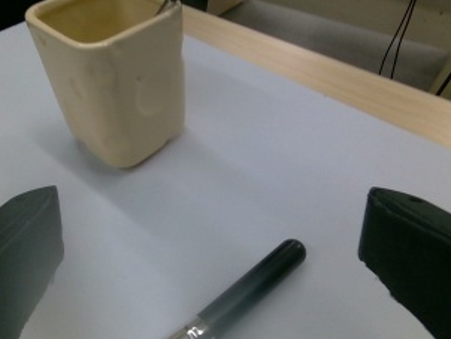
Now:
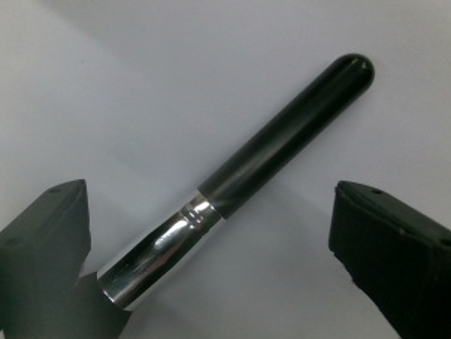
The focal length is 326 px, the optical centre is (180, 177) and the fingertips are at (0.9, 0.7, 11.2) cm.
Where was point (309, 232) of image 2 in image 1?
out of view
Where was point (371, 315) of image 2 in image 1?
out of view
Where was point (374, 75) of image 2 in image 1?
[306, 252]
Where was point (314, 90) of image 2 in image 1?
[270, 257]
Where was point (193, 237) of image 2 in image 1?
out of view
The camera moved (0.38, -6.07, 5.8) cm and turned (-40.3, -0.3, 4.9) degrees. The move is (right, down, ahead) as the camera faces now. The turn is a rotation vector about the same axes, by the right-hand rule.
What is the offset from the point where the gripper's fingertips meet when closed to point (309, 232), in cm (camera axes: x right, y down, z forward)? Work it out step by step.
Same point in image 1: out of view, so can't triangulate
Depth ≈ 13.1 cm
Right of the camera = (x - centre x) · depth / focal length = (309 - 180) · 13.1 / 326 = 5.2 cm
Down from the camera = (y - centre y) · depth / focal length = (232 - 177) · 13.1 / 326 = 2.2 cm
Offset = (right, down, depth) - fingertips = (5.2, 2.2, 13.1) - (0.9, 0.7, 11.2) = (4.3, 1.5, 1.9) cm
Between the fingers? no
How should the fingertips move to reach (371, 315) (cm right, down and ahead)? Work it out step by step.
Same point in image 1: out of view, so can't triangulate
Depth ≈ 13.0 cm
Right of the camera = (x - centre x) · depth / focal length = (371 - 180) · 13.0 / 326 = 7.6 cm
Down from the camera = (y - centre y) · depth / focal length = (315 - 177) · 13.0 / 326 = 5.5 cm
Offset = (right, down, depth) - fingertips = (7.6, 5.5, 13.0) - (0.9, 0.7, 11.2) = (6.7, 4.8, 1.8) cm
Between the fingers? no
